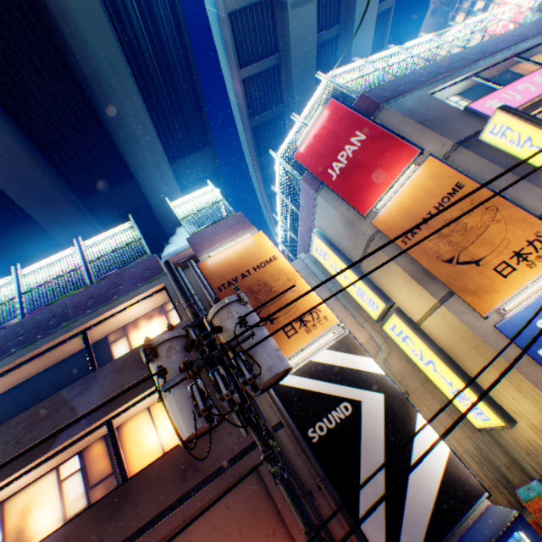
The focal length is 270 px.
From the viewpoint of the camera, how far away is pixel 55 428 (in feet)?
22.9

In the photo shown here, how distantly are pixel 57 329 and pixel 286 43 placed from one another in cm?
2074

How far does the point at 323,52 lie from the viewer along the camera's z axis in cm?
2083

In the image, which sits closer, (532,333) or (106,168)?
(532,333)

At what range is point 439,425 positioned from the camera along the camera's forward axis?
31.5 ft

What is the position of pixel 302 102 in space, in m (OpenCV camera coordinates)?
(2.48, -13.15, 21.20)

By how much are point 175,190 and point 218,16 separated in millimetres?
11313

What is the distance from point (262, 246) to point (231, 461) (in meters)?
6.26

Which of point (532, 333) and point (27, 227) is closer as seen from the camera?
point (532, 333)

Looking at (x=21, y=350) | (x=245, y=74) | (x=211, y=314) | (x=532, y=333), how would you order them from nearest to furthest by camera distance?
(x=211, y=314) < (x=532, y=333) < (x=21, y=350) < (x=245, y=74)

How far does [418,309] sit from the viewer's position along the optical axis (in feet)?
30.4

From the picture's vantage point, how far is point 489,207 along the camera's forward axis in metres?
7.47

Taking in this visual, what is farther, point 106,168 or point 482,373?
point 106,168

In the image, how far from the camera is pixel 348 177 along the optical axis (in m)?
10.1

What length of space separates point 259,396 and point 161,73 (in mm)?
20029

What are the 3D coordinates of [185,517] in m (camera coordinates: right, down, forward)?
(-1.85, 5.38, 5.90)

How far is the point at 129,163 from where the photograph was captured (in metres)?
18.3

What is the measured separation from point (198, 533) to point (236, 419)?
3.67m

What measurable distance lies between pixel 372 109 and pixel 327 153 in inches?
82.2

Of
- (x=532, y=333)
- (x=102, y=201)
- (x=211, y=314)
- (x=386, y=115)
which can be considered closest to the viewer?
(x=211, y=314)

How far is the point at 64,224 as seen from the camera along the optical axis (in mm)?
18781

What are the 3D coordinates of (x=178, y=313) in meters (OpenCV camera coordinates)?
(-3.00, 1.38, 8.76)

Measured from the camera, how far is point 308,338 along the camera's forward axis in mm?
7727
